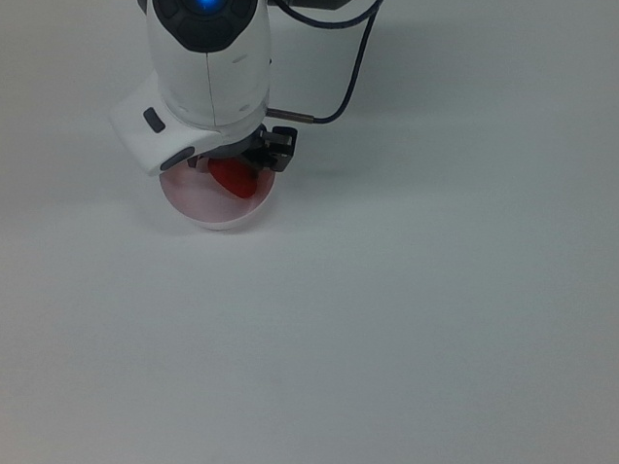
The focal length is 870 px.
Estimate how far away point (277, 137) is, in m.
0.800
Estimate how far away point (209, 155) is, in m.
0.757
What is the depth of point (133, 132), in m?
0.685
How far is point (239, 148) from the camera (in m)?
0.757
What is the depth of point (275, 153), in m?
0.808
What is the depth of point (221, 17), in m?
0.557
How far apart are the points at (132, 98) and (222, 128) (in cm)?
7.8
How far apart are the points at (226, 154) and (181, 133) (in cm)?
8.4
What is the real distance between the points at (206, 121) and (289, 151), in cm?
15.3
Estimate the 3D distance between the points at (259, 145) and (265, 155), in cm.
5.4
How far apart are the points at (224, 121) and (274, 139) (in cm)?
14.0
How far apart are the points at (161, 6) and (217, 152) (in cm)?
21.2
